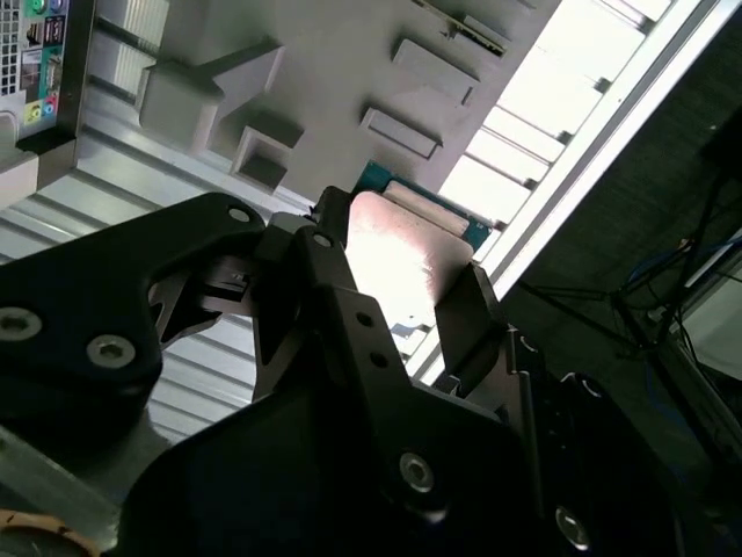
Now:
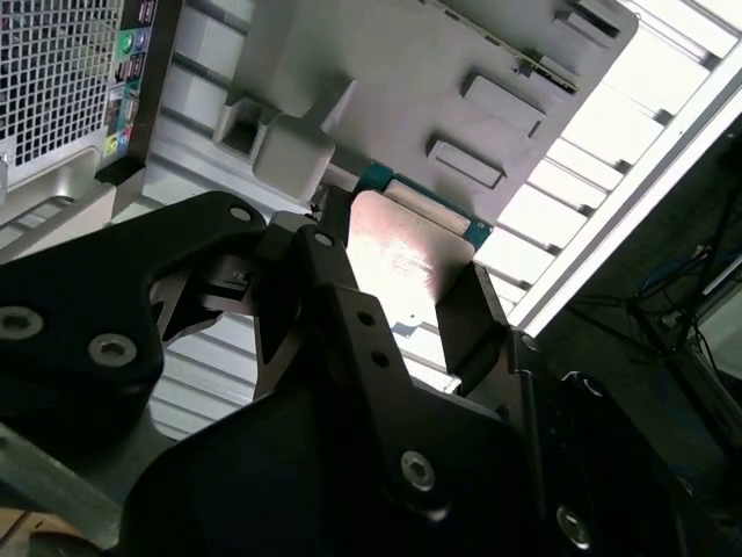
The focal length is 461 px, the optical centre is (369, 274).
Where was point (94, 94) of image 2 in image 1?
[1, 54]
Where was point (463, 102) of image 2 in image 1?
[394, 69]
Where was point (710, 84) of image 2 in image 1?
[646, 48]
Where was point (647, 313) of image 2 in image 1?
[632, 308]
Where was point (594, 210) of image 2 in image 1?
[537, 183]
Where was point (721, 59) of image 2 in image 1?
[656, 22]
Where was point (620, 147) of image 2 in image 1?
[560, 117]
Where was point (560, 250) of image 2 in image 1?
[506, 225]
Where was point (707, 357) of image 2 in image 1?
[690, 352]
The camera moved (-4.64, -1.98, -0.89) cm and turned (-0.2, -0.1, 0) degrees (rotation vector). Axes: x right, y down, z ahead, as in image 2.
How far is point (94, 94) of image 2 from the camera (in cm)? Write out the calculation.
Same point in image 1: (1, 54)
Lens distortion: small
Corrected for the turn = (1, 54) rotated by (0.2, 0.1, 0) degrees = (2, 52)
Shift in x = 2 − 94 = -92 px
Pixels from centre = 2 − 369 = -367 px
Depth = (focal length × move right − pixels from centre × move ahead) / shift = (461 × (-4.64) − (-367) × (-0.89)) / (-92) = (-2139.04 − 326.63) / (-92) = -2465.67 / (-92) = 26.8 cm
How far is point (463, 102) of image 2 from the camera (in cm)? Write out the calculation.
Same point in image 1: (394, 69)
Lens distortion: small
Corrected for the turn = (394, 69) rotated by (0.2, 0.1, 0) degrees = (395, 67)
Shift in x = 395 − 463 = -68 px
Pixels from centre = 395 − 369 = 26 px
Depth = (focal length × move right − pixels from centre × move ahead) / shift = (461 × (-4.64) − 26 × (-0.89)) / (-68) = (-2139.04 − (-23.14)) / (-68) = -2115.9 / (-68) = 31.1 cm
